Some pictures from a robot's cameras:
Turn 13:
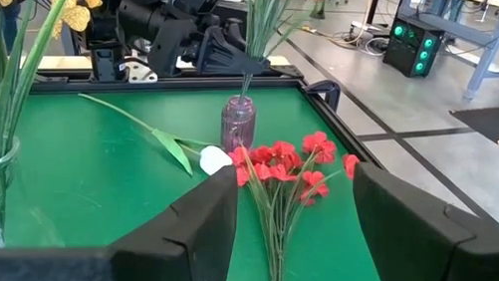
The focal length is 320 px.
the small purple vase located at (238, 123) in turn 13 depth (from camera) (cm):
40.9
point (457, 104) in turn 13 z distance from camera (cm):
270.2
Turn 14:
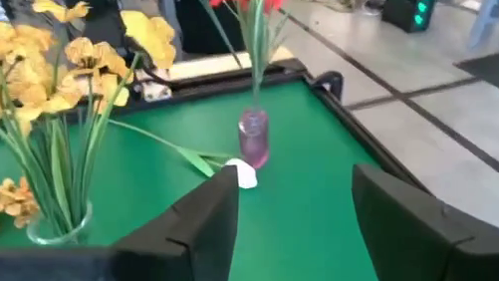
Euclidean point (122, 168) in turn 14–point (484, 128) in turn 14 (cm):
213.1
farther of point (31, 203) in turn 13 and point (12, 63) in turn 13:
point (31, 203) in turn 13
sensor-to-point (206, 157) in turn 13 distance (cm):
41.3
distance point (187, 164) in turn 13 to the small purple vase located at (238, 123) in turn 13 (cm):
9.0
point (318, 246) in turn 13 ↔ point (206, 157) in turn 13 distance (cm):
17.0
